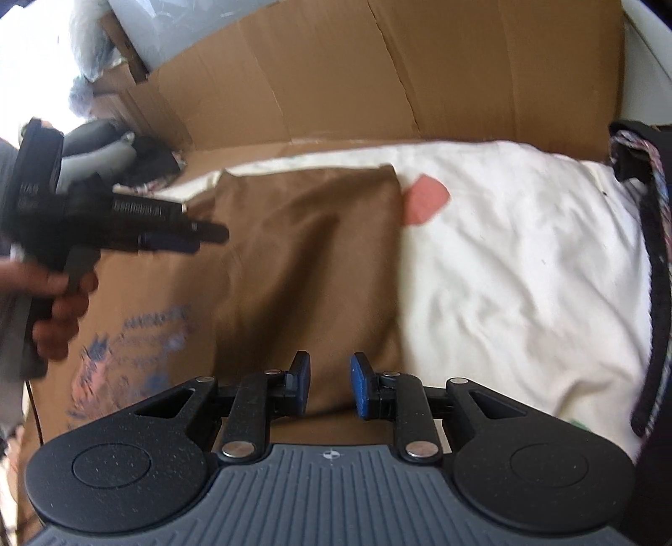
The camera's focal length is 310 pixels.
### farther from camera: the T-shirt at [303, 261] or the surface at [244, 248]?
surface at [244, 248]

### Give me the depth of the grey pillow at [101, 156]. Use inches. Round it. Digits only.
19

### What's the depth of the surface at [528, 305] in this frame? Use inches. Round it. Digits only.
7

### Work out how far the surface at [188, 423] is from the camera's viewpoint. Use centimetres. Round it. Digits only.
6

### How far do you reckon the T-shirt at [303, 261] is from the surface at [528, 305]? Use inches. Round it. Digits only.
7

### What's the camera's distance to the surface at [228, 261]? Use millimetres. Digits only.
290

